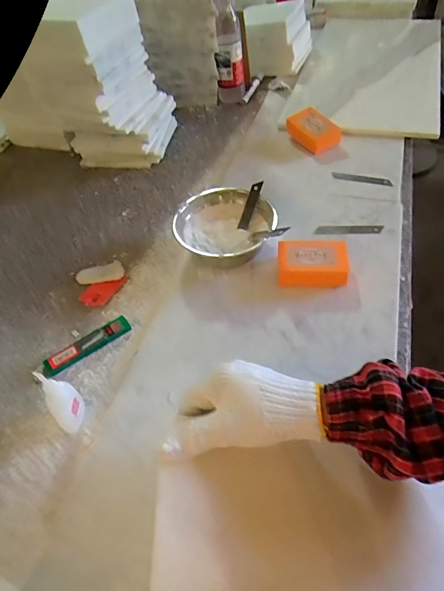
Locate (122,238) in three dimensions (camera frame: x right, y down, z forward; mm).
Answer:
(-165, -96, 669)

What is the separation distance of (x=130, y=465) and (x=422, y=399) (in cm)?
28.8

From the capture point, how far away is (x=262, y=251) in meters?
0.574

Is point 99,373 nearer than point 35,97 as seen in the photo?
Yes

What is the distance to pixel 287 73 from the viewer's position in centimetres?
102.6

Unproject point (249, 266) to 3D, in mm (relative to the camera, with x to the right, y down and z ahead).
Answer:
(39, -41, 570)

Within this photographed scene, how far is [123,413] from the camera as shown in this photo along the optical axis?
459 millimetres

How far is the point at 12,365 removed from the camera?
0.531 m

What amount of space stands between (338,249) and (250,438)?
1.026 ft

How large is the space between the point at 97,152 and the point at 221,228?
0.377 meters

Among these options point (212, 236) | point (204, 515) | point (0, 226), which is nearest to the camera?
point (204, 515)

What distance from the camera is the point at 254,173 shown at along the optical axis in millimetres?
715

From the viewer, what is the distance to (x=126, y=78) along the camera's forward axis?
0.728 m

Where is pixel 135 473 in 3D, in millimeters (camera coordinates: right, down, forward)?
(-87, 180, 410)

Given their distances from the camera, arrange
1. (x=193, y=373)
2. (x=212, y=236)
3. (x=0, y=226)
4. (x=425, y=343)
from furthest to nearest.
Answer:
1. (x=425, y=343)
2. (x=0, y=226)
3. (x=212, y=236)
4. (x=193, y=373)

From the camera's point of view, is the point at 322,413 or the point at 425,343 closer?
the point at 322,413

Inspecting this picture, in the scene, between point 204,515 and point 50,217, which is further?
point 50,217

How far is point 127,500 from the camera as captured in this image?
39.6 centimetres

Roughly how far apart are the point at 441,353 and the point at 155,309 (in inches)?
48.38

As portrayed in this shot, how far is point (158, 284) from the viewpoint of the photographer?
586 mm

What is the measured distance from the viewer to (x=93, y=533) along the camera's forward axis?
1.262 feet

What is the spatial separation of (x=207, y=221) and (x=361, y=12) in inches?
42.90

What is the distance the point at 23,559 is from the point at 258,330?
33.1 centimetres
